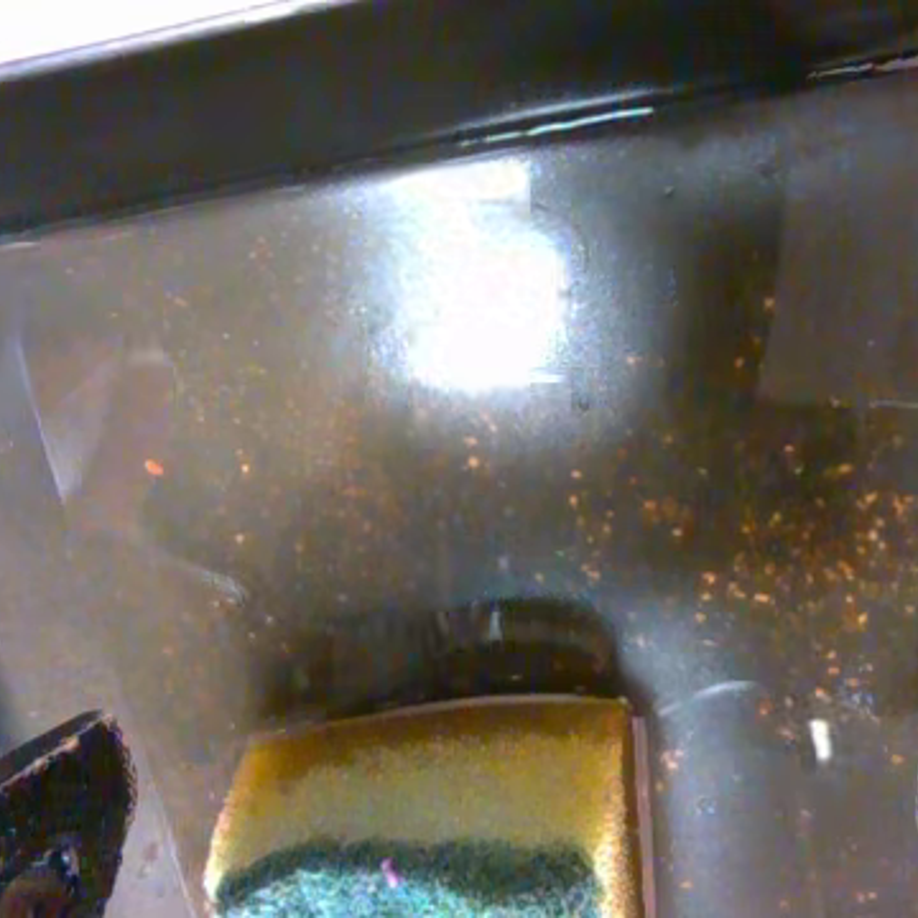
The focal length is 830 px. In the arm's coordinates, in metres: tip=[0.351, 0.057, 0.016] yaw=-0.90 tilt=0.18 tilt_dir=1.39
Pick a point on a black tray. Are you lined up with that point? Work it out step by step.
Black tray: pixel (531, 383)
Where the gripper would land: (536, 688)
Offset right in the image ≈ -0.002 m
Offset up in the image ≈ 0.040 m
Image right, in the arm's axes = (cos(yaw), sin(yaw)) = (cos(-0.90), sin(-0.90)) = (0.622, -0.783)
Image up, in the arm's axes = (-sin(yaw), cos(yaw)) = (0.783, 0.622)
Move = offset right × image right + offset up × image up = -0.002 × (0.622, -0.783) + 0.040 × (0.783, 0.622) = (0.030, 0.026) m
New position = tip + move = (0.351, 0.057) + (0.030, 0.026) = (0.381, 0.083) m
Distance to move = √(0.030² + 0.026²) = 0.040 m
Lined up (within 0.02 m)? 0.040 ≥ 0.02, so no
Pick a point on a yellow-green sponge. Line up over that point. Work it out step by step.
Yellow-green sponge: pixel (432, 814)
Where the gripper would land: (536, 688)
Offset right in the image ≈ -0.011 m
Offset up in the image ≈ -0.009 m
Image right, in the arm's axes = (cos(yaw), sin(yaw)) = (cos(-0.90), sin(-0.90)) = (0.622, -0.783)
Image up, in the arm's axes = (-sin(yaw), cos(yaw)) = (0.783, 0.622)
Move = offset right × image right + offset up × image up = -0.011 × (0.622, -0.783) + (-0.009) × (0.783, 0.622) = (-0.014, 0.003) m
New position = tip + move = (0.351, 0.057) + (-0.014, 0.003) = (0.337, 0.060) m
Distance to move = √((-0.014)² + 0.003²) = 0.014 m
Lined up already (within 0.02 m)? 0.014 < 0.02, so yes
